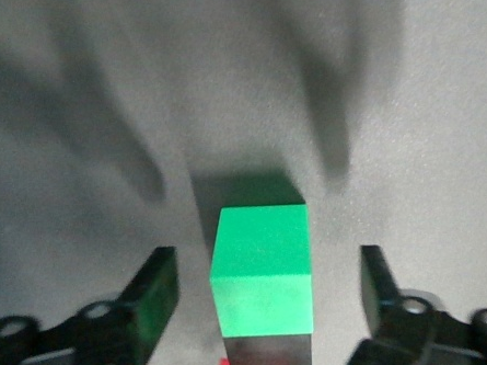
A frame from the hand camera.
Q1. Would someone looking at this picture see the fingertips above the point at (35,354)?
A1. yes

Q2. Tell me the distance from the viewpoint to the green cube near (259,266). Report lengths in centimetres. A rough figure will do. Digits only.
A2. 14

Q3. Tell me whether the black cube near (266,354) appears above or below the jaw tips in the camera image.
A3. below

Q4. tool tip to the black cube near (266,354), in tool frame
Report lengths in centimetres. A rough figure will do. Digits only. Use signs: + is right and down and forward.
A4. 0, 3, 0

